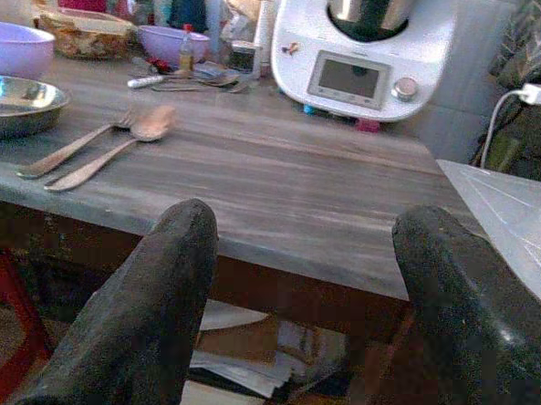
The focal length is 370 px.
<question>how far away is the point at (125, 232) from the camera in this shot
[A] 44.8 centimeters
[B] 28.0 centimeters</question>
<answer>[B]</answer>
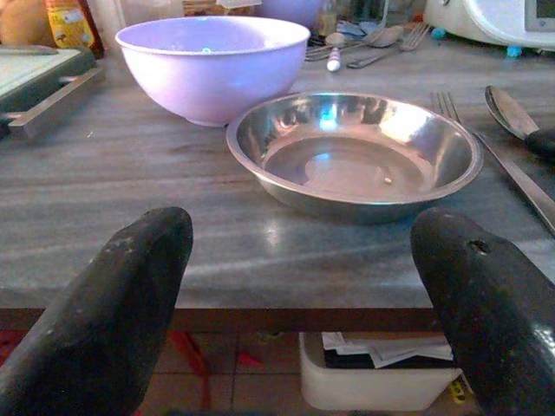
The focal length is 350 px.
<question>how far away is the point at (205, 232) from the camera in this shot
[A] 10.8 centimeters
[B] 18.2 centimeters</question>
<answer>[B]</answer>
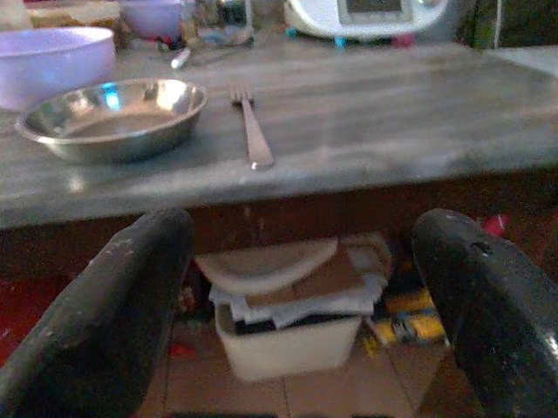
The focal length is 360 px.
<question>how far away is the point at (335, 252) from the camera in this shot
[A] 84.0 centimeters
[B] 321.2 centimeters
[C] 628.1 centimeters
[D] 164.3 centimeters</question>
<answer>[A]</answer>
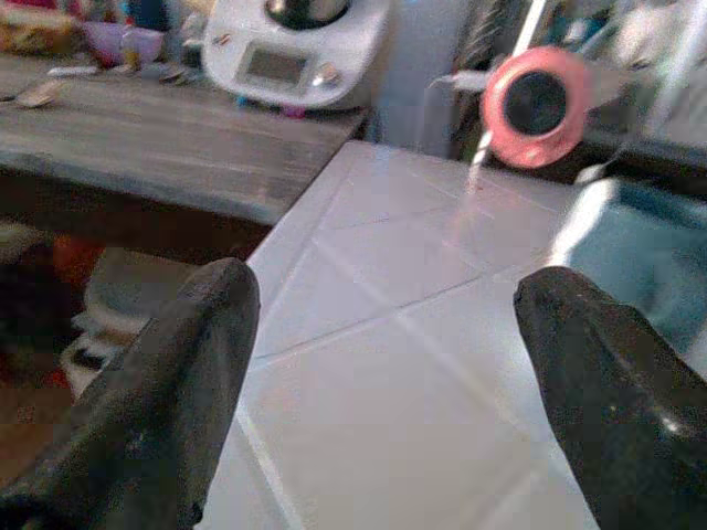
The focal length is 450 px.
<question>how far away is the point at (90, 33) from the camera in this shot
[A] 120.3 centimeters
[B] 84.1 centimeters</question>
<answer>[B]</answer>
